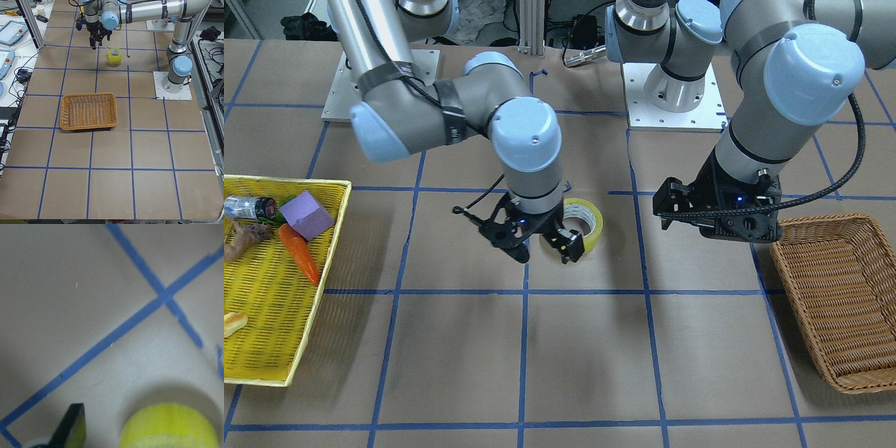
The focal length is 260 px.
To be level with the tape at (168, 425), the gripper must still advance 77mm.
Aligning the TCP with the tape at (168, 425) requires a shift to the right.
